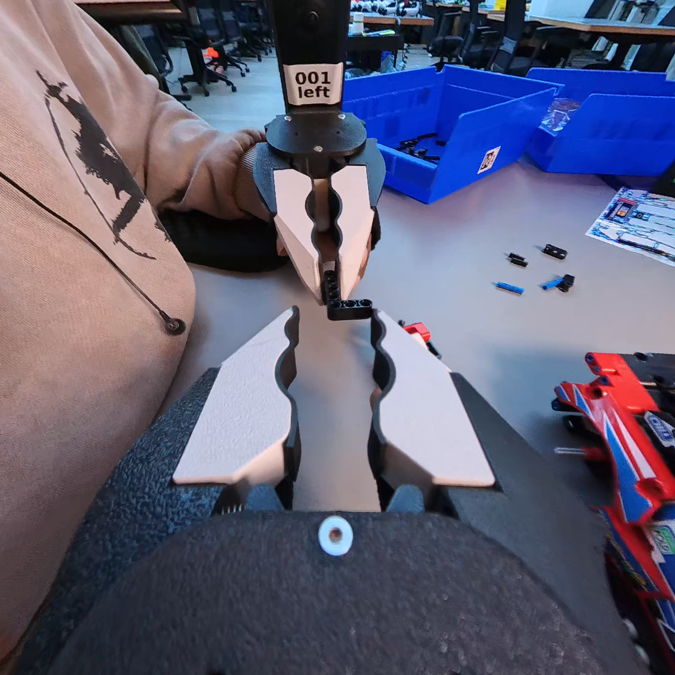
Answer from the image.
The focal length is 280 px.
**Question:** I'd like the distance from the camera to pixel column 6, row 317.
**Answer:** around 128 millimeters

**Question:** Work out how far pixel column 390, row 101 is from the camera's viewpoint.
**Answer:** around 472 millimeters

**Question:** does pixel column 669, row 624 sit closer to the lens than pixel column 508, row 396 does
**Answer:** yes

